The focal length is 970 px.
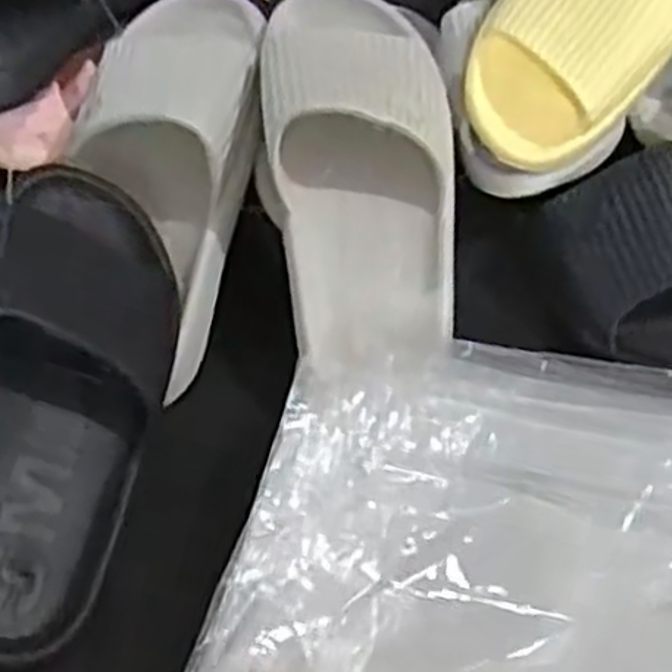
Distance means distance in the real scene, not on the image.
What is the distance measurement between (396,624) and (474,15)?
0.42 m

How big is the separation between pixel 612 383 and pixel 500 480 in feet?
0.27

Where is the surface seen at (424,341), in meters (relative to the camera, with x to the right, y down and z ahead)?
(0.051, 0.004, 0.556)

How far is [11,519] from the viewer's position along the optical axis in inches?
19.88

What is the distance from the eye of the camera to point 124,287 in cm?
56.9

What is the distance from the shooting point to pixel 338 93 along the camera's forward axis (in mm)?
568

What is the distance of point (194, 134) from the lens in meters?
0.60

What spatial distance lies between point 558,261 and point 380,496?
0.20 meters

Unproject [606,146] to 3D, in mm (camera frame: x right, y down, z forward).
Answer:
(174, -119, 628)

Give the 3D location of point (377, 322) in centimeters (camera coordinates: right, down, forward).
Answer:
(2.5, -0.6, 56.6)

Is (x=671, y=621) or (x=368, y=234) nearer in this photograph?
(x=671, y=621)

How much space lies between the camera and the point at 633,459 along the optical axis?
440mm

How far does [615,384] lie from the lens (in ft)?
1.57

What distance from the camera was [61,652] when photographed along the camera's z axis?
487 millimetres

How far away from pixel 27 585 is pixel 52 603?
0.049 feet

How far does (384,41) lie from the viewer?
0.61m

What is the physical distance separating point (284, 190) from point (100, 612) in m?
0.26

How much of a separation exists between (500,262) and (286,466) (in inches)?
8.36

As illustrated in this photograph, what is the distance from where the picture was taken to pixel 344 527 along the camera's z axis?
439mm
